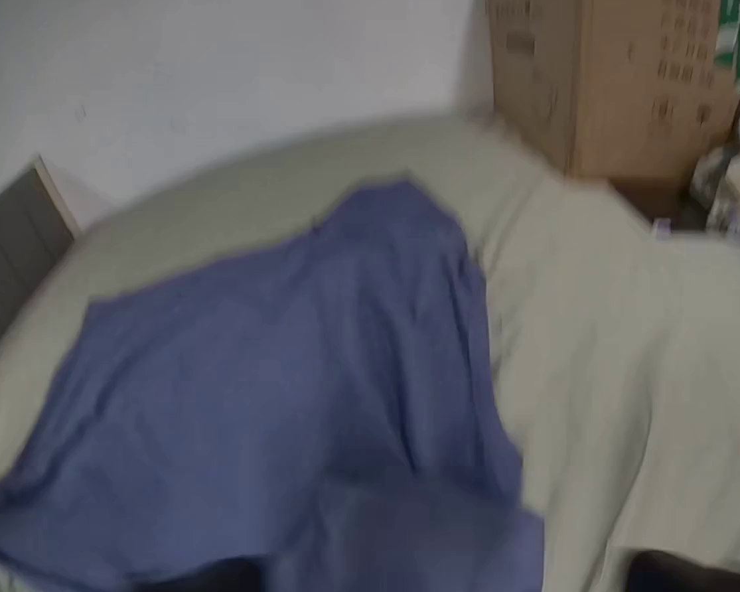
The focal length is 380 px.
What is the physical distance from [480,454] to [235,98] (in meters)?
1.143

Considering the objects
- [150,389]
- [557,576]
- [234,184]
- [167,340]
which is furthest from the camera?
[234,184]

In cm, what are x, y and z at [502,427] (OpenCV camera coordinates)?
(9.5, 9.4, 24.8)

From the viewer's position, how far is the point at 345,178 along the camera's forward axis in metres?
0.669

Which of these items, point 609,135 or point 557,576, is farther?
point 609,135

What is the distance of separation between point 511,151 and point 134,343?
682 mm

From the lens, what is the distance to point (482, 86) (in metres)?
0.969

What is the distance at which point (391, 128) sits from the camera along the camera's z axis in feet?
2.935

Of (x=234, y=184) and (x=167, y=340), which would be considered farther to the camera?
(x=234, y=184)

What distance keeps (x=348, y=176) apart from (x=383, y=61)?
513 mm

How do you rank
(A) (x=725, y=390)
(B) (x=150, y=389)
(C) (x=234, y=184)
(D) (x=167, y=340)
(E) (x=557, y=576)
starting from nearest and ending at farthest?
(E) (x=557, y=576) < (A) (x=725, y=390) < (B) (x=150, y=389) < (D) (x=167, y=340) < (C) (x=234, y=184)

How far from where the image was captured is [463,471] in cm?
23.2

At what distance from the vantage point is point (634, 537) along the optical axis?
0.161m

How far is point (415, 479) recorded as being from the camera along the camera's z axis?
234 millimetres

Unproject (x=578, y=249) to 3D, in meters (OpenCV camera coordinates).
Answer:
(0.231, -0.063, 0.386)

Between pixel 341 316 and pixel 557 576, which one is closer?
pixel 557 576

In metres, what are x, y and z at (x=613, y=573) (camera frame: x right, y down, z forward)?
(0.143, 0.164, 0.150)

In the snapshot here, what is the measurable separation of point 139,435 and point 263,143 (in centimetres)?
97.1

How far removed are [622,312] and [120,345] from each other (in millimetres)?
608

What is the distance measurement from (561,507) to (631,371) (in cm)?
13.5

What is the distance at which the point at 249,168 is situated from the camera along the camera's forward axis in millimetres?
903

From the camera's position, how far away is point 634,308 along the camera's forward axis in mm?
301

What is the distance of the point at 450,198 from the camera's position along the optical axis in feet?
1.732
